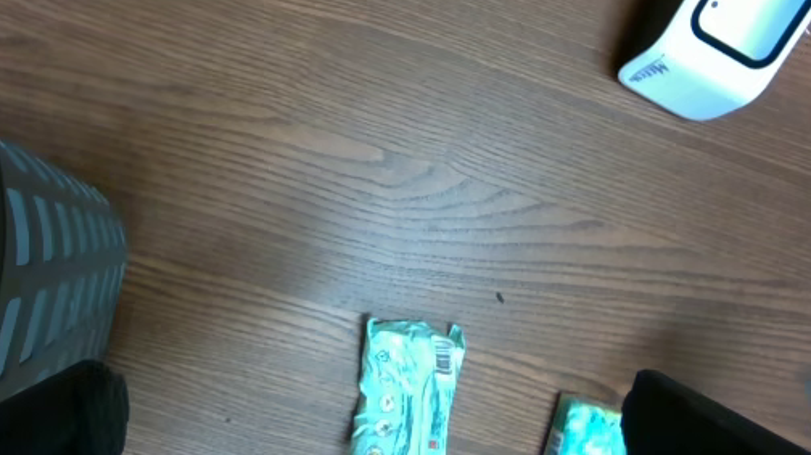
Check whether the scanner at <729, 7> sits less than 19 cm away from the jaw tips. nope
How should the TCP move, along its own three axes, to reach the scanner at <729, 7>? right by 25.1 cm, up by 4.0 cm, forward by 31.5 cm
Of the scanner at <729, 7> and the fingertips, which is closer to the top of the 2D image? the scanner at <729, 7>
